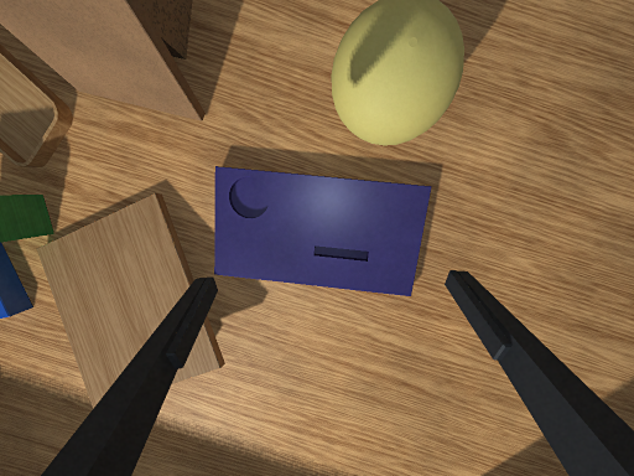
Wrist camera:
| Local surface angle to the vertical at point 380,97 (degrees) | 53 degrees |
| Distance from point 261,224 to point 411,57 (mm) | 137 mm |
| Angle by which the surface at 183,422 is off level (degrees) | 0 degrees |
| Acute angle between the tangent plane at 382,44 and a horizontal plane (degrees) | 23 degrees |
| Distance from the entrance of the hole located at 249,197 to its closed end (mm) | 5 mm |
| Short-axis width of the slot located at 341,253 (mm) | 8 mm |
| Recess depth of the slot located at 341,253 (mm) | 6 mm |
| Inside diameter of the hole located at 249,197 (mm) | 32 mm |
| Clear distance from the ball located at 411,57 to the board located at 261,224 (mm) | 26 mm |
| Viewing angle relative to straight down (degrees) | 12 degrees |
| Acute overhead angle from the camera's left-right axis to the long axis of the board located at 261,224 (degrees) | 5 degrees |
